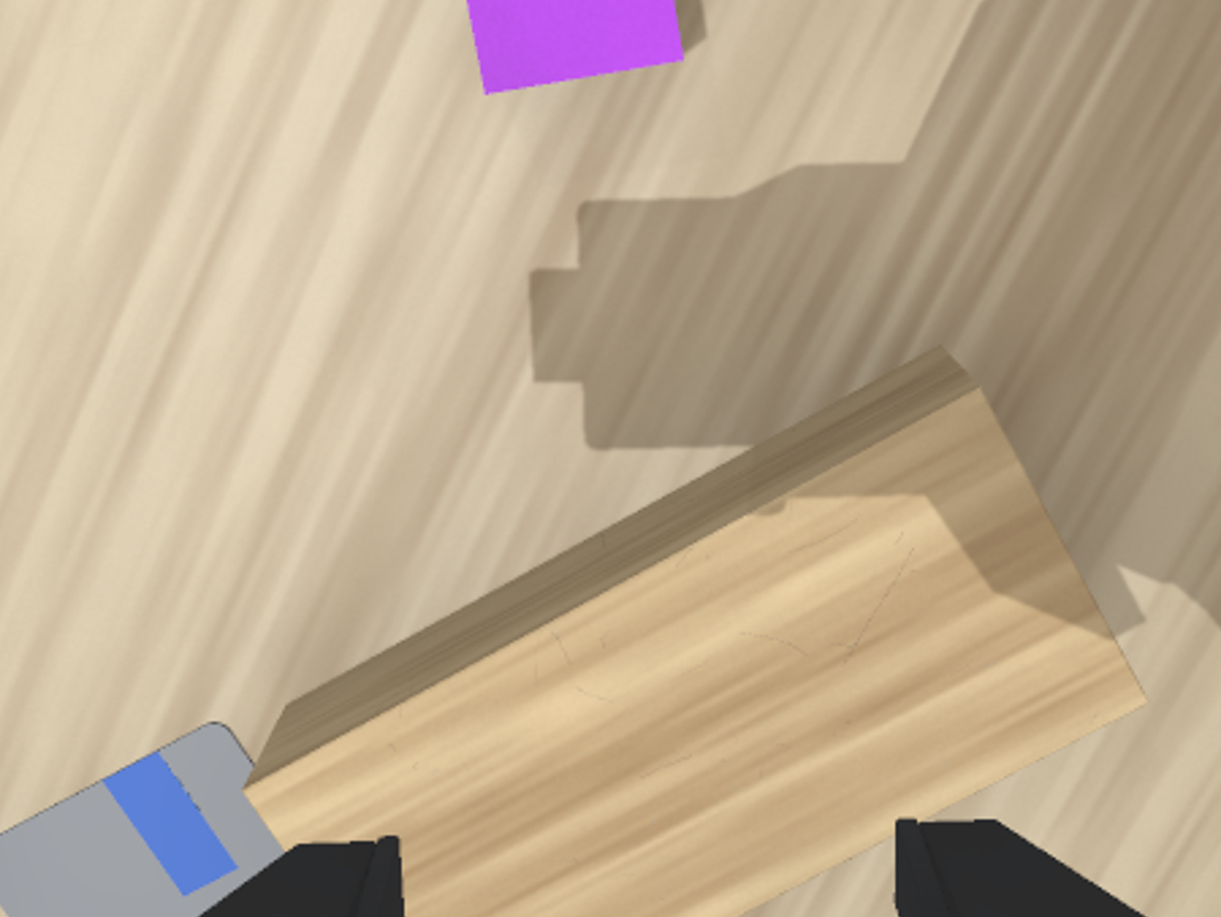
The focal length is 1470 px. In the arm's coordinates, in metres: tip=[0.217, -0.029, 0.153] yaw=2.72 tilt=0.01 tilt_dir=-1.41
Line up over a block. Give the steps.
Block: at (709, 698)
Going straight down, the gripper lands at: (642, 429)
Error right in the picture ≈ 0.009 m
Error up in the picture ≈ -0.035 m
Picture right, in the arm's axes = (cos(yaw), sin(yaw)) = (cos(2.72), sin(2.72)) = (-0.912, 0.409)
Picture up, in the arm's axes = (-sin(yaw), cos(yaw)) = (-0.409, -0.912)
Move = error right × picture right + error up × picture up = 0.009 × (-0.912, 0.409) + (-0.035) × (-0.409, -0.912) = (0.006, 0.036) m
Goal = tip + move = (0.217, -0.029) + (0.006, 0.036) = (0.223, 0.007) m
Distance to move = √(0.006² + 0.036²) = 0.036 m
Lined up before the move (within 0.02 m)? 0.036 ≥ 0.02, so no
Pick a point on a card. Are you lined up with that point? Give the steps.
Card: at (128, 858)
Going straight down, the gripper lands at: (642, 429)
Error right in the picture ≈ -0.094 m
Error up in the picture ≈ -0.077 m
Picture right, in the arm's axes = (cos(yaw), sin(yaw)) = (cos(2.72), sin(2.72)) = (-0.912, 0.409)
Picture up, in the arm's axes = (-sin(yaw), cos(yaw)) = (-0.409, -0.912)
Move = error right × picture right + error up × picture up = -0.094 × (-0.912, 0.409) + (-0.077) × (-0.409, -0.912) = (0.117, 0.032) m
Goal = tip + move = (0.217, -0.029) + (0.117, 0.032) = (0.334, 0.003) m
Distance to move = √(0.117² + 0.032²) = 0.121 m
Lined up (within 0.02 m)? 0.121 ≥ 0.02, so no
